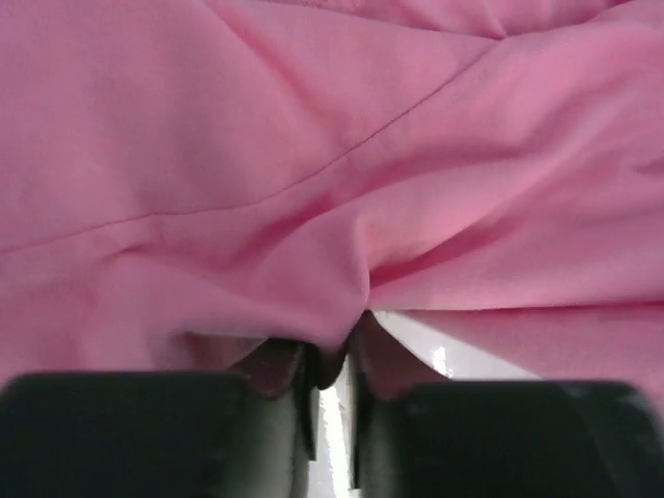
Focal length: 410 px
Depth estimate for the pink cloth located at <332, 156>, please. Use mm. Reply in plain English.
127 mm or so.

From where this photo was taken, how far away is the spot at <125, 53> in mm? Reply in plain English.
The spot at <125, 53> sits about 106 mm away.

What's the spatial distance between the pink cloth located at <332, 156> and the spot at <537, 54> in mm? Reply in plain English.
About 74 mm, straight-line.

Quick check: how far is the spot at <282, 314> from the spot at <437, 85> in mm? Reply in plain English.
Somewhere around 85 mm.

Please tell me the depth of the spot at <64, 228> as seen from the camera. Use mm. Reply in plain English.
Close to 110 mm.

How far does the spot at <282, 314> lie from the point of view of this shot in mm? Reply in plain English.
Around 109 mm.

